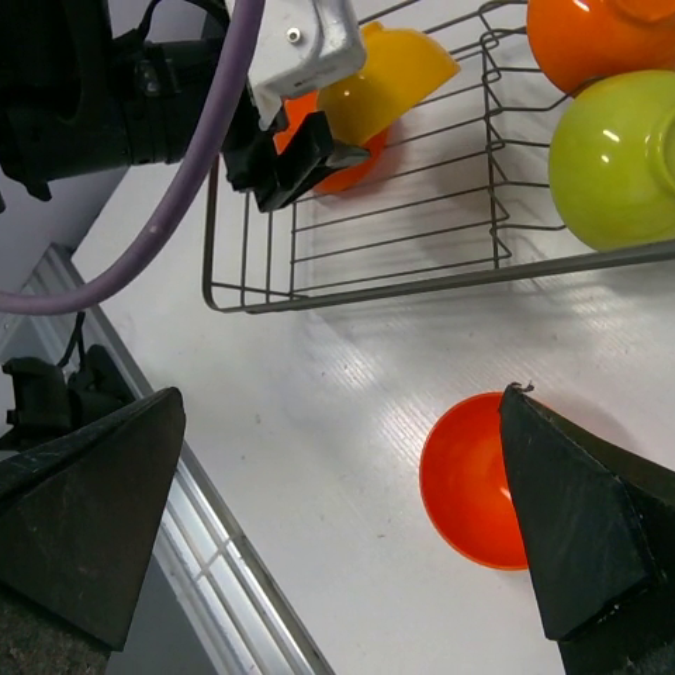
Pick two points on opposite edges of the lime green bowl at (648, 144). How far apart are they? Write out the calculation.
True size: about 9.7 cm
Edge pixels: (630, 73), (660, 241)
Size in pixels = sqrt((660 - 630)^2 + (241 - 73)^2) = 171 px
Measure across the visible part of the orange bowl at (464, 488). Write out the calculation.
True size: about 10.4 cm
Edge pixels: (455, 406), (479, 563)
Size in pixels = sqrt((479 - 455)^2 + (563 - 406)^2) = 159 px
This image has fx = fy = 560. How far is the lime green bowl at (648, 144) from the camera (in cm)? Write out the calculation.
Distance from the camera = focal length * true size / size in pixels = 560 * 9.7 / 171 = 31.8 cm
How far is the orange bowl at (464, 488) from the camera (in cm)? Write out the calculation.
Distance from the camera = focal length * true size / size in pixels = 560 * 10.4 / 159 = 36.6 cm
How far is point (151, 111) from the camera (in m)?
0.26
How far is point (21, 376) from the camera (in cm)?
51.0
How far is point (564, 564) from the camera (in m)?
0.10
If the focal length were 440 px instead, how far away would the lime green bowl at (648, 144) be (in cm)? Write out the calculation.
Distance from the camera = focal length * true size / size in pixels = 440 * 9.7 / 171 = 25.0 cm
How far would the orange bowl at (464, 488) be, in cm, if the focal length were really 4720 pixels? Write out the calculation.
Distance from the camera = focal length * true size / size in pixels = 4720 * 10.4 / 159 = 308.7 cm
